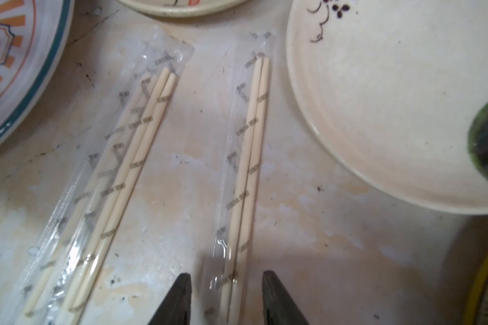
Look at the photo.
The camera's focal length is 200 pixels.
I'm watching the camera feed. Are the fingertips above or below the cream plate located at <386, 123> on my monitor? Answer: below
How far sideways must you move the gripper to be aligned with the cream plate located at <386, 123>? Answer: right: 8.9 cm
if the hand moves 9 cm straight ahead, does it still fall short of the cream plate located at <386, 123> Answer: no
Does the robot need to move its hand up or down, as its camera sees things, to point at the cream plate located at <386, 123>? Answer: up
